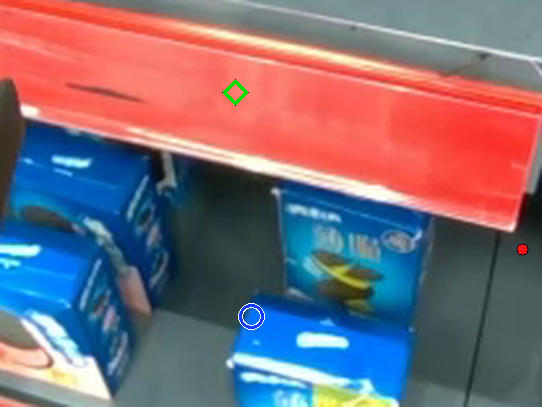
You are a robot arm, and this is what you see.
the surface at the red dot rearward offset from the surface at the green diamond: 16 in
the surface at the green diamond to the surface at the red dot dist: 18 in
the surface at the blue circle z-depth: 20 in
